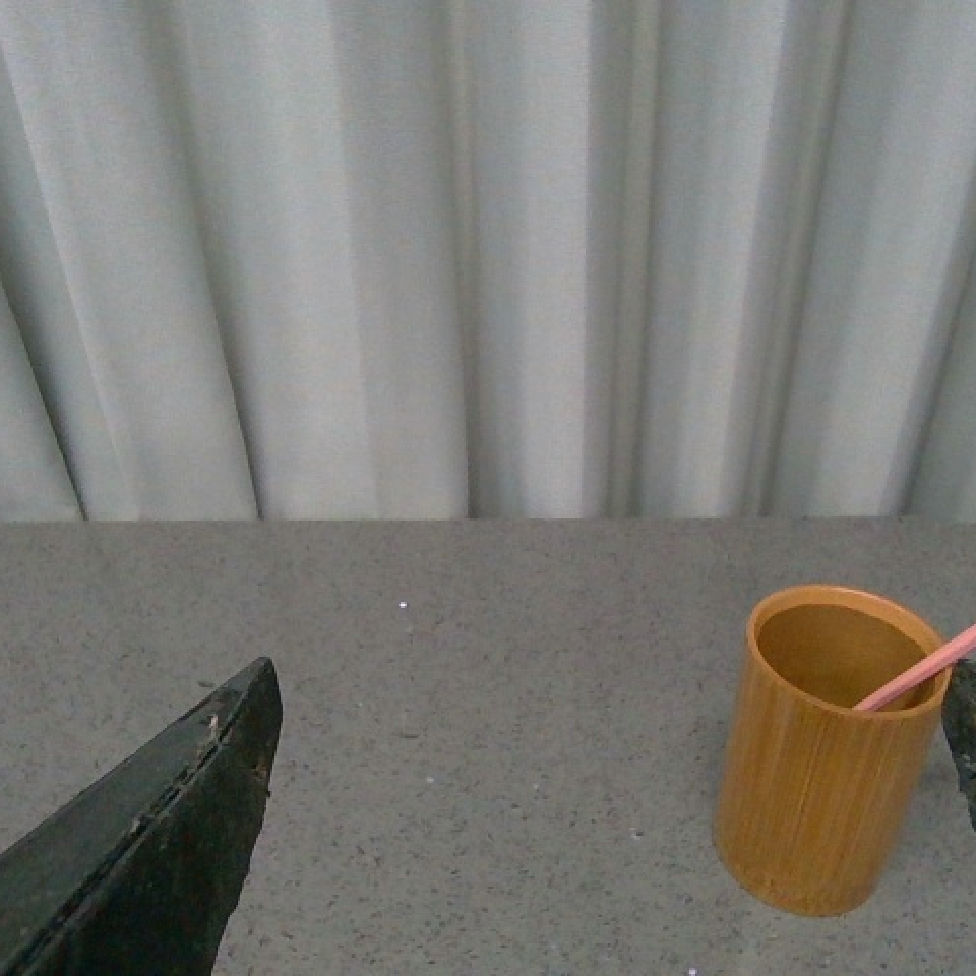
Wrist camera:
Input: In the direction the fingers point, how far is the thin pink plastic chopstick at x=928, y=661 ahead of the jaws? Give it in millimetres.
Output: 172 millimetres
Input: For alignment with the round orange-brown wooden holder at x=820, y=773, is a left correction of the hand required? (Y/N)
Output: N
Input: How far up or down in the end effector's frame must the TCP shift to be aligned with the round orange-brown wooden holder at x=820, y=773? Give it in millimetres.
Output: Down 189 millimetres
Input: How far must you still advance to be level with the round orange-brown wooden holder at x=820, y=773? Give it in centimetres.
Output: 15 centimetres
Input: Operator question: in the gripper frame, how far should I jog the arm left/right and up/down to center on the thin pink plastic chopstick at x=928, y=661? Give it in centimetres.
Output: Right 15 centimetres; down 15 centimetres
